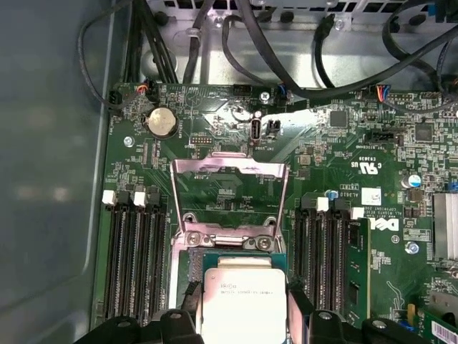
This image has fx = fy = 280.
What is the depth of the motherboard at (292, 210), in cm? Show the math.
True size ≈ 22.0 cm
Opposite edges: (103, 201), (450, 218)
Apparent size = √((450 − 103)² + (218 − 201)²) = 347 px
Depth = focal length × true size ÷ apparent size = 280 × 22.0 ÷ 347 = 17.8 cm
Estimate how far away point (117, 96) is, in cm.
19.9
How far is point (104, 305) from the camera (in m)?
0.19
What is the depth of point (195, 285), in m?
0.15
